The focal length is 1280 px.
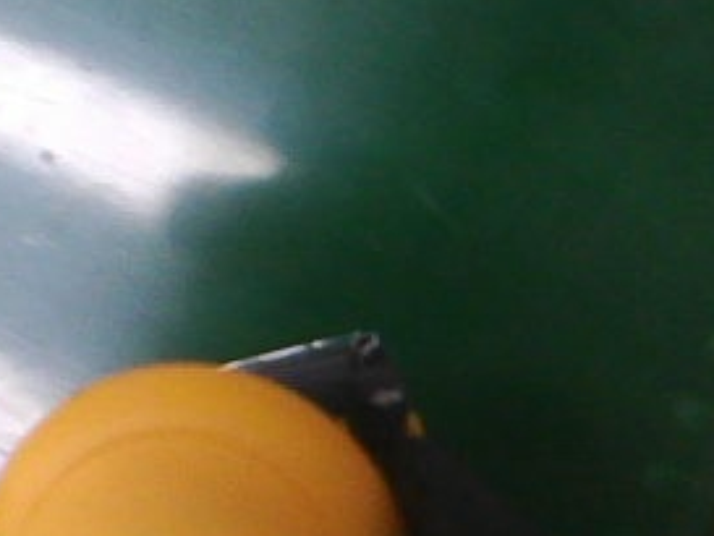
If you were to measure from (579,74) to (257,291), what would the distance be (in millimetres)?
77

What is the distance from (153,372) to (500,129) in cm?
16.5

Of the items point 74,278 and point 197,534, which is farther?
point 74,278

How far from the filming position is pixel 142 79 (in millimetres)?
257

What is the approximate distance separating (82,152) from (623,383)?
0.117 metres

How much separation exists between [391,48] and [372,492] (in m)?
0.167

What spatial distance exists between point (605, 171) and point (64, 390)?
0.117 meters

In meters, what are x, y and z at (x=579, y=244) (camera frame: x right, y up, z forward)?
(0.043, 0.005, 0.266)

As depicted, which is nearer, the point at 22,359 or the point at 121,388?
the point at 121,388

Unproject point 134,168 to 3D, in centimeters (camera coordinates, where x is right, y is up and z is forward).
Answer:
(-4.5, 2.0, 25.9)

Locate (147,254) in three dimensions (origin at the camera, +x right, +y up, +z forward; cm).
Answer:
(-4.2, 0.3, 26.0)

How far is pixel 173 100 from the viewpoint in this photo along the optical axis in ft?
0.847

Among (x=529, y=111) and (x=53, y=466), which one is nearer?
(x=53, y=466)

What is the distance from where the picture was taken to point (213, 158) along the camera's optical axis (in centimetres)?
26.0

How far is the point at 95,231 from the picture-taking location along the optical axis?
0.849 ft

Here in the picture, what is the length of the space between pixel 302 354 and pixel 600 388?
144 millimetres

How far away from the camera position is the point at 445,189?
26.3 centimetres

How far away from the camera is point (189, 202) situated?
26.0 cm

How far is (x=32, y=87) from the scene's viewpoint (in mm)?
256

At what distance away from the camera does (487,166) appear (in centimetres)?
26.3

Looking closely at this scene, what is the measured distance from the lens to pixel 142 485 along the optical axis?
0.100 meters
